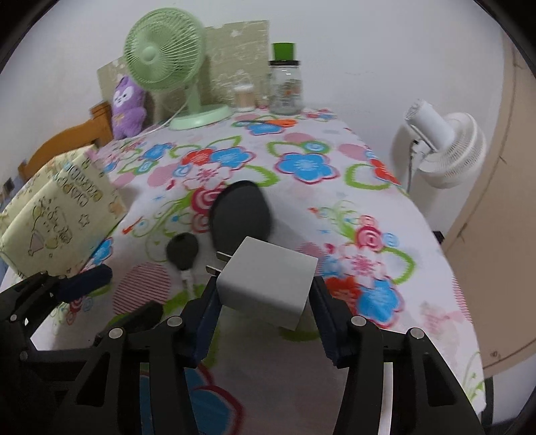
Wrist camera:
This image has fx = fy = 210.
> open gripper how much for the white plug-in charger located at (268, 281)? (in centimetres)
4.5 centimetres
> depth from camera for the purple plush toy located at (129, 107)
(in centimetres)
42.2 centimetres
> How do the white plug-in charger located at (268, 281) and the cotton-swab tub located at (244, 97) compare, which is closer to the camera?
the white plug-in charger
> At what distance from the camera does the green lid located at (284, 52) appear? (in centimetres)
33.0 centimetres
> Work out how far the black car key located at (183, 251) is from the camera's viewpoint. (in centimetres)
16.6 centimetres
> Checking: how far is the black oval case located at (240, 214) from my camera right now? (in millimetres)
159 millimetres
